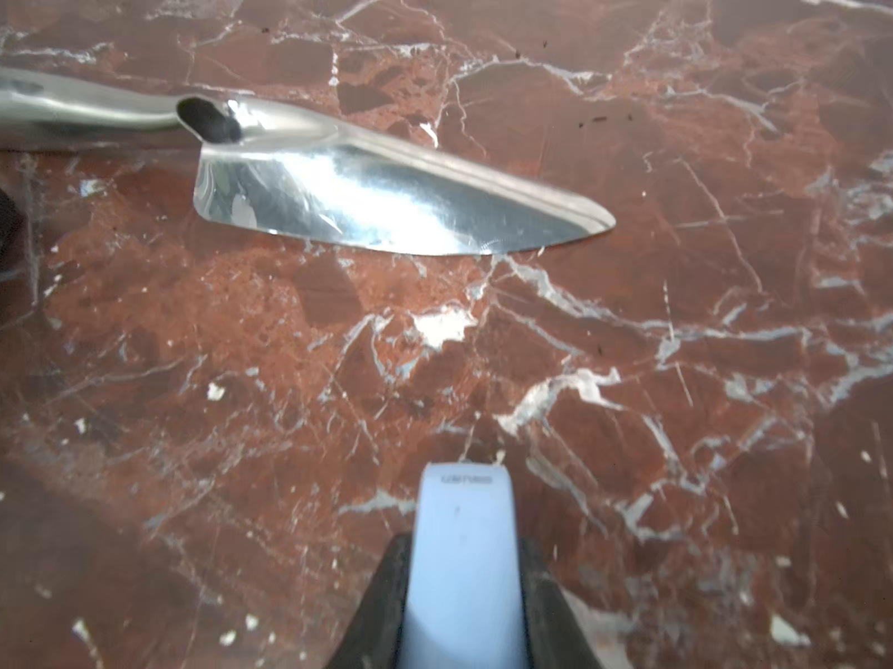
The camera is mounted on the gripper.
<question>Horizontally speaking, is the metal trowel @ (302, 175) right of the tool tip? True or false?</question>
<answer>false</answer>
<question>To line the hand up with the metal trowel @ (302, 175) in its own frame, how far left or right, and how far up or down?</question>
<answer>left by 5.6 cm, up by 7.5 cm</answer>
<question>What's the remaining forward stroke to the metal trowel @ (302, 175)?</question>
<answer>9.1 cm</answer>
